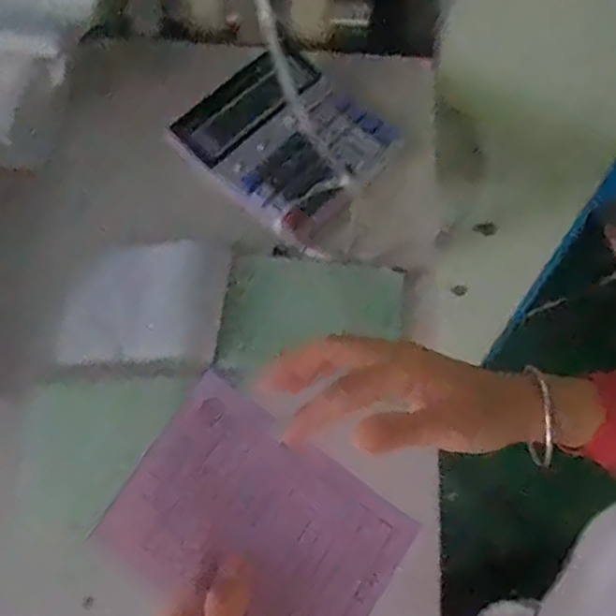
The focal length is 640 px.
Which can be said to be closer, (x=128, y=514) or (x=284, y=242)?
(x=128, y=514)

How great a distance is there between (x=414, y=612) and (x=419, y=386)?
198 mm

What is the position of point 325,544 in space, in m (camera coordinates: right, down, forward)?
(0.009, 0.129, 0.349)

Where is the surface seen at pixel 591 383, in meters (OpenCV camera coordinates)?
(0.168, 0.045, 0.380)

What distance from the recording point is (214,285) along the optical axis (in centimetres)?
54.3

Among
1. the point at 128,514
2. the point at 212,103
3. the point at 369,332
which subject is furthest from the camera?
the point at 212,103

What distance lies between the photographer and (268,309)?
537 millimetres

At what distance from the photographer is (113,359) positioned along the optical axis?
51.3 centimetres

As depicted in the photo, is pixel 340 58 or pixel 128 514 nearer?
pixel 128 514

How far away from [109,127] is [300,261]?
21.9 centimetres

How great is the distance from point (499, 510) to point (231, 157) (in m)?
0.370

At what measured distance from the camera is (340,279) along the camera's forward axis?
545 millimetres

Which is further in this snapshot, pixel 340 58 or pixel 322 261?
pixel 340 58

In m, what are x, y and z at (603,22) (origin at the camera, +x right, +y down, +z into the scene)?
(0.257, -0.248, 0.557)

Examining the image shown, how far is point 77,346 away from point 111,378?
0.040 metres

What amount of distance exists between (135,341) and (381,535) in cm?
26.4

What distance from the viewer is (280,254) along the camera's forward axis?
551 mm

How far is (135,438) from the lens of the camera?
1.623 ft

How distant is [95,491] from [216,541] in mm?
179

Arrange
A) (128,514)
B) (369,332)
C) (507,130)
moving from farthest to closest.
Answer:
(507,130) > (369,332) > (128,514)

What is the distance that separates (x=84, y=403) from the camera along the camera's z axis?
19.51 inches

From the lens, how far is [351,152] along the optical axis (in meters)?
0.576

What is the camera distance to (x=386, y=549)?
35.6 centimetres
